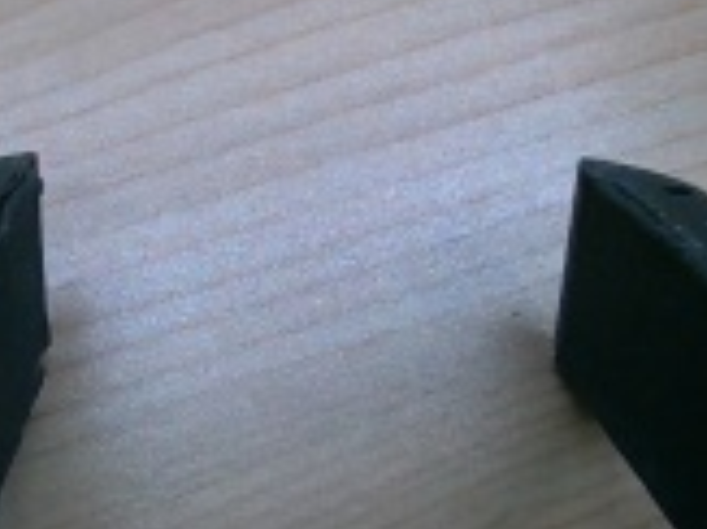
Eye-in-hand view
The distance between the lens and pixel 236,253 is 11.2cm.
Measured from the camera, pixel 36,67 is 11.9cm away.
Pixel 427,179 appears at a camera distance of 12.0cm.
